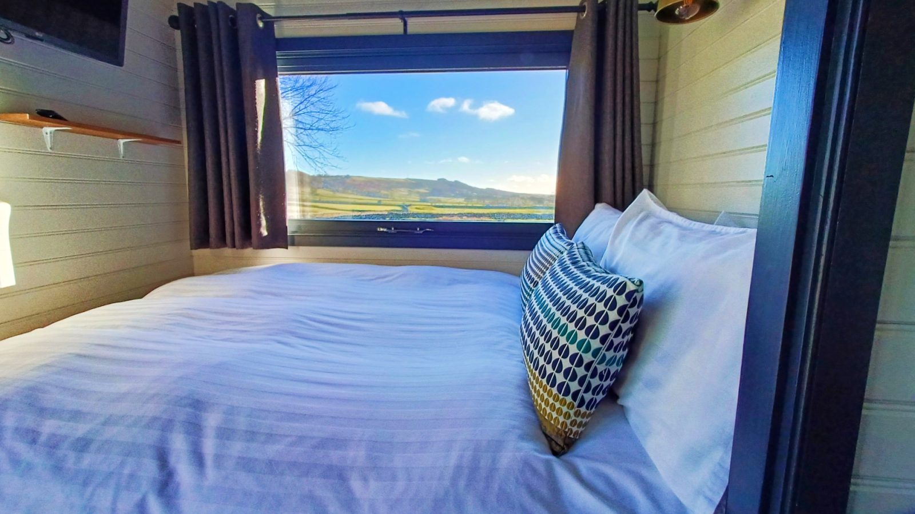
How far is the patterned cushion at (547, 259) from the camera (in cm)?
134.1
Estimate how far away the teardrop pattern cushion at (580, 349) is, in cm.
70.2
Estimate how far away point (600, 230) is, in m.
1.411
